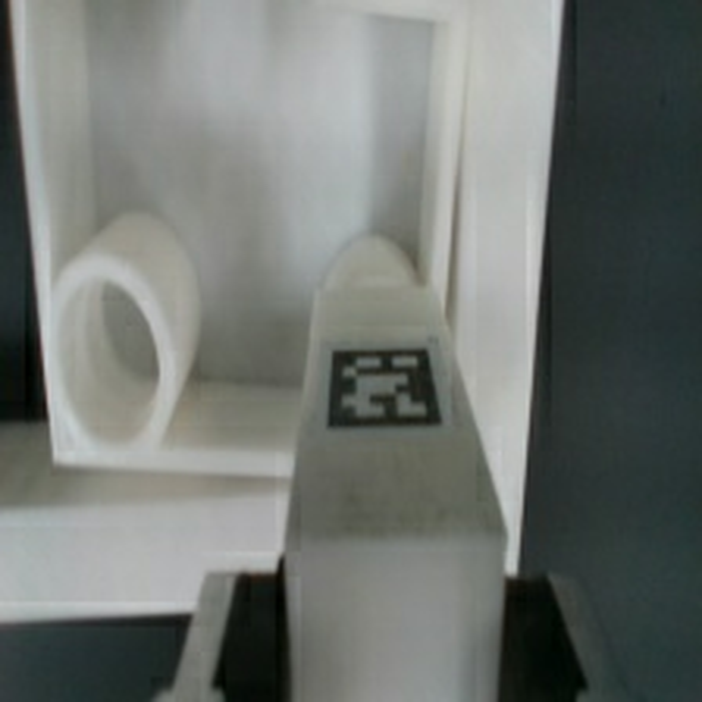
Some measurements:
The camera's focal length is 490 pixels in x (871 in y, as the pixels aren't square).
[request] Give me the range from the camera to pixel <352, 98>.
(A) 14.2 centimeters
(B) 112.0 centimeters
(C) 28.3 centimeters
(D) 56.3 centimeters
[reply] (A)
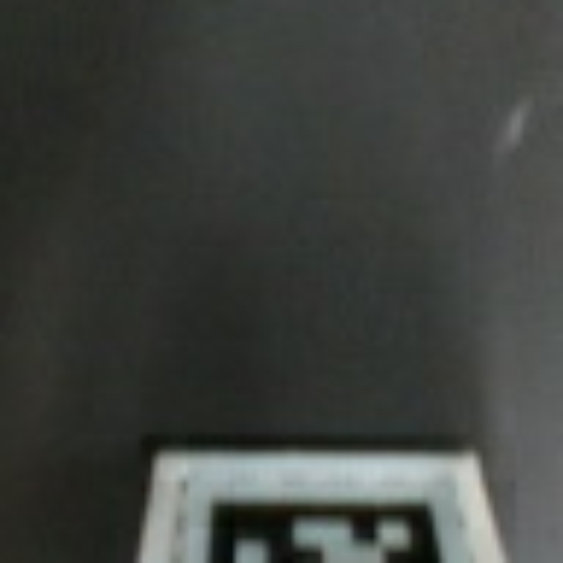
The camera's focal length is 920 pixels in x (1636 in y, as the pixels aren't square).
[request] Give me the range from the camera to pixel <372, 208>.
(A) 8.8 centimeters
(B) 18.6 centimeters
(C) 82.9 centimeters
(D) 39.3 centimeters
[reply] (A)
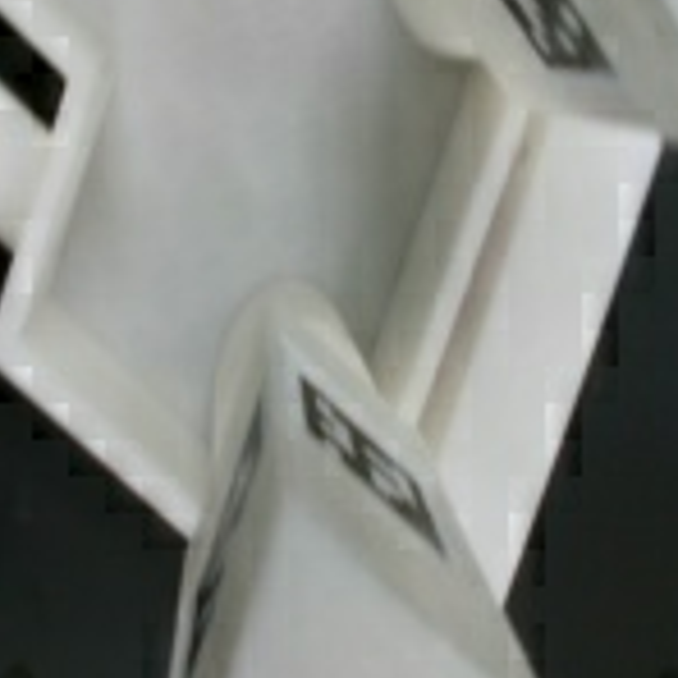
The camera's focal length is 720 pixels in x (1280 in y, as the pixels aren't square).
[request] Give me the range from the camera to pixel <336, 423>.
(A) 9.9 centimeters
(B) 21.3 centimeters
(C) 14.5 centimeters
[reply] (A)
